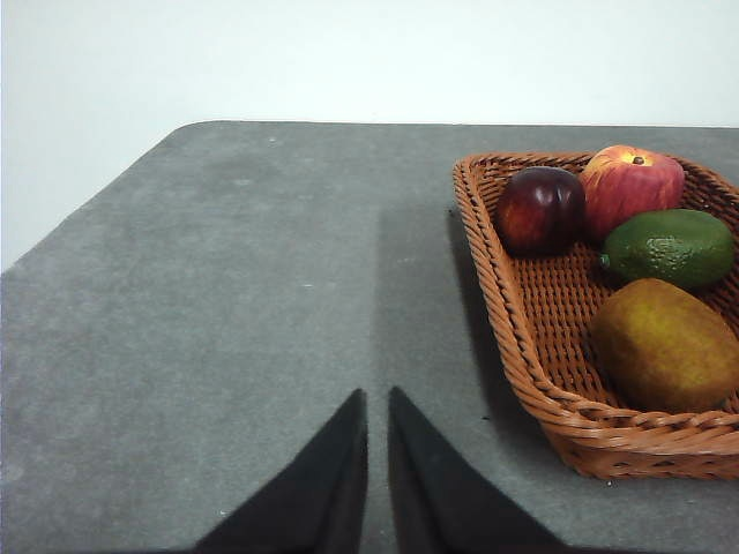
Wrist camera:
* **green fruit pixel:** (670, 245)
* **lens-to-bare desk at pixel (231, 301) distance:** 36.1 centimeters.
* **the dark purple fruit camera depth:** 35.8 centimeters.
